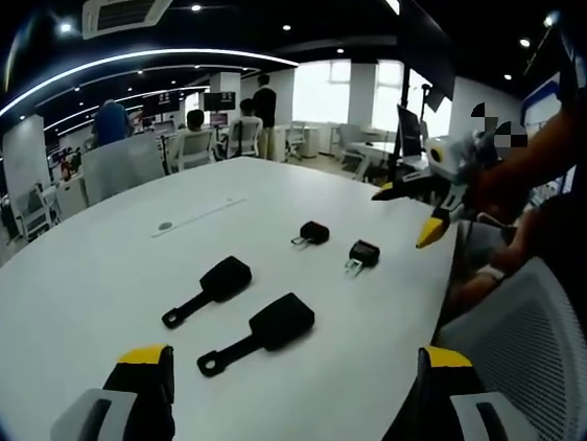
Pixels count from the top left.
Does the point at <323, 255> lie beyond 70 cm of the camera? (yes/no)
Answer: no
How far away from the viewer does the point at <230, 178> sit? In cm, please.
Answer: 84.5 cm
Give me the depth of the point at <126, 322>. In cm, please.
Answer: 24.1 cm
The point at <147, 263>: more than 20 cm from the lens or not? (yes/no)
Answer: yes
From the camera, how far is the point at <467, 212>? In cm, please.
Answer: 26.9 cm
How far away does the point at <311, 122> sit from the point where this was shot? In cm, please.
Answer: 428.0 cm
For this image, determine the depth of the point at <134, 99>. In cm, please.
Answer: 432.1 cm
Could you work out the distance between the point at <467, 212> and the point at <230, 178>? In cm, please.
Answer: 79.2 cm
